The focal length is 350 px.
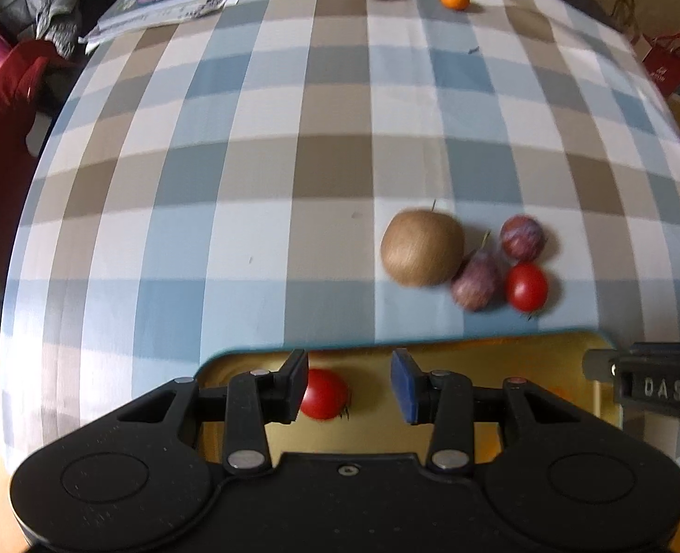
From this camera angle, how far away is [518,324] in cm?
23.6

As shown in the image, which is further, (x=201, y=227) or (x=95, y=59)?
(x=95, y=59)

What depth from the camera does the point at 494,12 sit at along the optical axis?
333 millimetres

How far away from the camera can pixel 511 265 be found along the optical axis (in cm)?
24.7

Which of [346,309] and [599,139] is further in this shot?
[599,139]

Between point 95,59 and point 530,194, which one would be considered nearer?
point 530,194

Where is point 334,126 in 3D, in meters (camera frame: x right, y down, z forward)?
(-0.006, -0.132, 0.285)

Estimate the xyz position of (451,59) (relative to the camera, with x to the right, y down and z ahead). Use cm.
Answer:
(11.8, -23.3, 30.6)

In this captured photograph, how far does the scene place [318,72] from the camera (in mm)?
304

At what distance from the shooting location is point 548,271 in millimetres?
245

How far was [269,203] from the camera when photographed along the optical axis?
268 mm

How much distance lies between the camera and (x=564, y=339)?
221mm

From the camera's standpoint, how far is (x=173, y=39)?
1.115ft

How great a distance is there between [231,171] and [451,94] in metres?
0.22

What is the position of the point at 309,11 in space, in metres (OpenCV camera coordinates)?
(-0.041, -0.328, 0.336)

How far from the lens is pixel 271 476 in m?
0.06

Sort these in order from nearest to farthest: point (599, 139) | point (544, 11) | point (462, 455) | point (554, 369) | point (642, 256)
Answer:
point (462, 455), point (554, 369), point (642, 256), point (599, 139), point (544, 11)

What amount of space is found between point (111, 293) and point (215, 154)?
15.4cm

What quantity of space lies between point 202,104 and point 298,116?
10.7cm

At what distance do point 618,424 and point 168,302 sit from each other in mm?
365

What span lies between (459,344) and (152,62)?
465 mm

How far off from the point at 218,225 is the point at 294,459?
0.775 feet

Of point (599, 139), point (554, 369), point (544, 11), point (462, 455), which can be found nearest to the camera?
point (462, 455)
